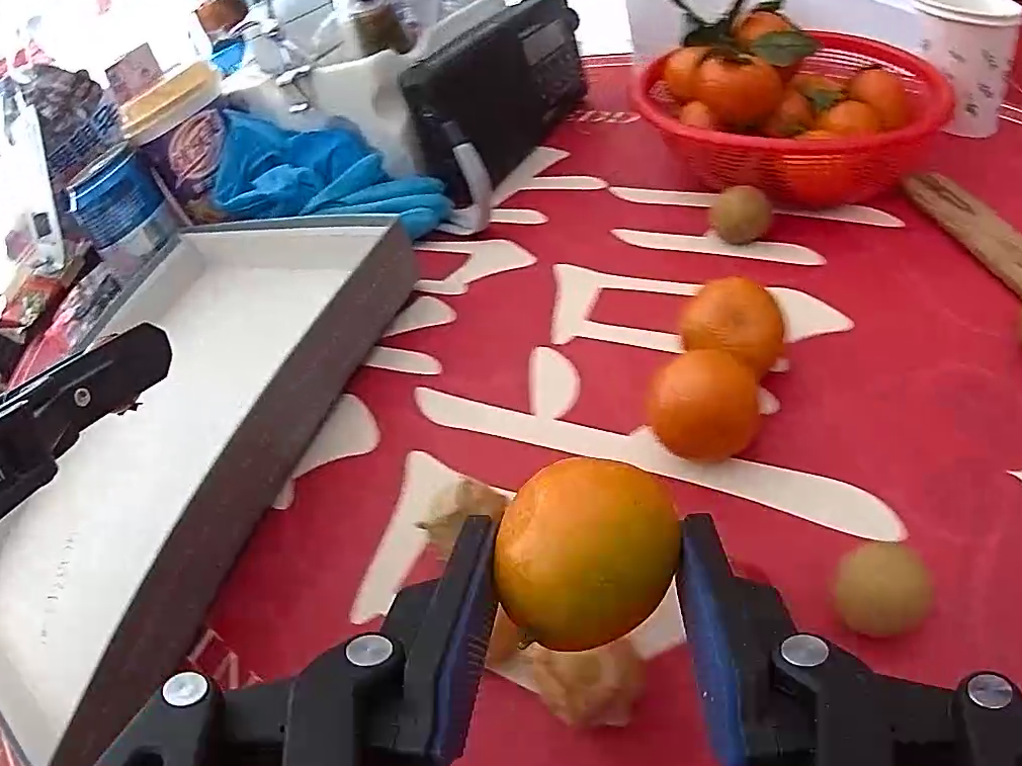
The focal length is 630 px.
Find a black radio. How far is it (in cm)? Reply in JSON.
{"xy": [496, 93], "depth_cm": 33.8}
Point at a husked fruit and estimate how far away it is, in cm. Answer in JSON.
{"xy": [594, 681], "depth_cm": 13.8}
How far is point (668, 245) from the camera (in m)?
0.288
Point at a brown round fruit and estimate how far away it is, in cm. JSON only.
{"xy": [884, 587], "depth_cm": 14.0}
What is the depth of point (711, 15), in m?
0.350
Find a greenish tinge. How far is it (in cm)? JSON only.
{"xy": [586, 555], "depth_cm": 9.9}
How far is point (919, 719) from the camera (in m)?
0.064
